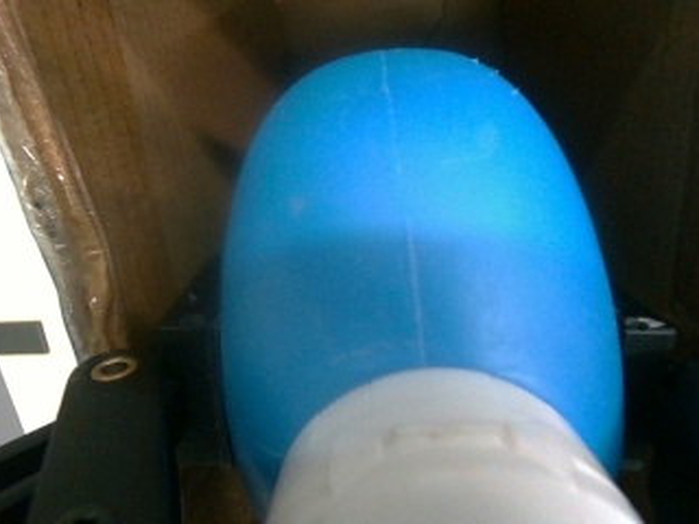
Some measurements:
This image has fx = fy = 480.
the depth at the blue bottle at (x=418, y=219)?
about 7.0 centimeters
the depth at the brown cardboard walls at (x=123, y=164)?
about 7.5 centimeters
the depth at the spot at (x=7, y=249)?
about 26.5 centimeters
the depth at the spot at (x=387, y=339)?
about 6.7 centimeters
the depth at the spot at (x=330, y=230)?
about 7.1 centimeters
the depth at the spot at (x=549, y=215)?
about 7.3 centimeters
